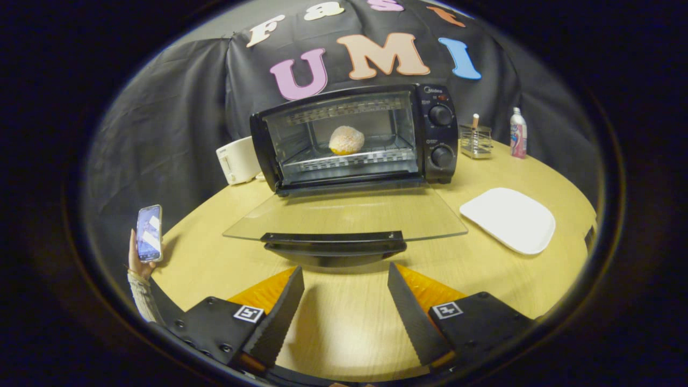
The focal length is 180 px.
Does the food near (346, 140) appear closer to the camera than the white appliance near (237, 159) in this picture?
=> Yes.
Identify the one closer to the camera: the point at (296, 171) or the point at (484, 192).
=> The point at (484, 192).
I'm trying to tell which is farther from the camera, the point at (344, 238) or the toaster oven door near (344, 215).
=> The toaster oven door near (344, 215).
